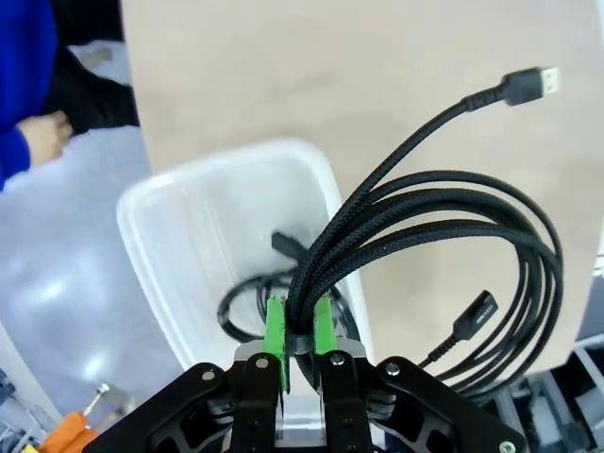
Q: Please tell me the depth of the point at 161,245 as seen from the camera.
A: 0.350 meters
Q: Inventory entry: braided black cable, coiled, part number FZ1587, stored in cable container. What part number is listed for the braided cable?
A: FZ1587
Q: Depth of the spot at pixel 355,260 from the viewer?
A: 0.131 meters
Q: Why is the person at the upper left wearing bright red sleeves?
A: The sleeves are blue, not red.
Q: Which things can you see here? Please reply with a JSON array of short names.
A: ["coiled black cable", "black gripper with green fingertips", "white plastic container", "black cable in the container", "tan tabletop", "person in blue sleeves", "grey floor", "orange object"]
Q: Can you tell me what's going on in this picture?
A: A black gripper with green fingertips holds a coiled black cable over a tan table and a white plastic container that has another dark cable inside.
